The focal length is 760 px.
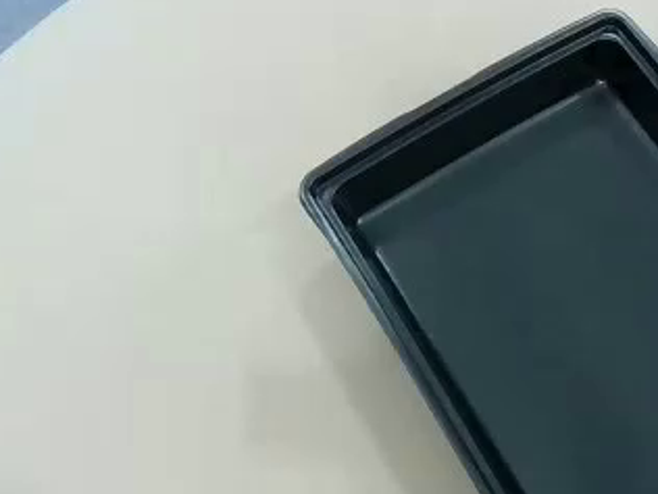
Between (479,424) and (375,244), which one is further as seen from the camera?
(375,244)

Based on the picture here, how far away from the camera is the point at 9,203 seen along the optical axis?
0.337 metres

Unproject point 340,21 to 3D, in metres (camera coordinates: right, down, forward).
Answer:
(0.003, -0.099, 0.320)

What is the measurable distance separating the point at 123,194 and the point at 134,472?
11.7 cm

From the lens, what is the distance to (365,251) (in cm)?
26.3

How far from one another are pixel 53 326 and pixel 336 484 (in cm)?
14.2

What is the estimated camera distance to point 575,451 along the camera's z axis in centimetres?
24.0

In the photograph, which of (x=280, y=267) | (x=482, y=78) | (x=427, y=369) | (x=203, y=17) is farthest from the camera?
(x=203, y=17)

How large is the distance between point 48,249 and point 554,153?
21.8 cm

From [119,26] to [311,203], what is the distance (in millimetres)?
166

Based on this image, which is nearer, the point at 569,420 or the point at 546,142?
the point at 569,420

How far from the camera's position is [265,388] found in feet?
0.906

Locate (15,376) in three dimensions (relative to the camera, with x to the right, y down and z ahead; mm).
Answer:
(-138, 52, 307)

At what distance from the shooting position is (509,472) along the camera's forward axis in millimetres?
240

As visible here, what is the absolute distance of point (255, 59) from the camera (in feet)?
1.065

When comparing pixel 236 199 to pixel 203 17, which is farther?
pixel 203 17

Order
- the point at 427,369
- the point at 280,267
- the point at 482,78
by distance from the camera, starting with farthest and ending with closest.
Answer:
the point at 280,267
the point at 482,78
the point at 427,369

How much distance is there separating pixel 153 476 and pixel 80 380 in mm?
53

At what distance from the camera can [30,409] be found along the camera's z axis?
11.81 inches

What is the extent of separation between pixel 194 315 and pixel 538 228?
0.136 metres

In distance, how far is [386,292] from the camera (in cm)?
24.9

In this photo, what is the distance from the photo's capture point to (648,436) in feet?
0.771

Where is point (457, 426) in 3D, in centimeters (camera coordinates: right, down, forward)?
(3.9, 5.5, 22.5)
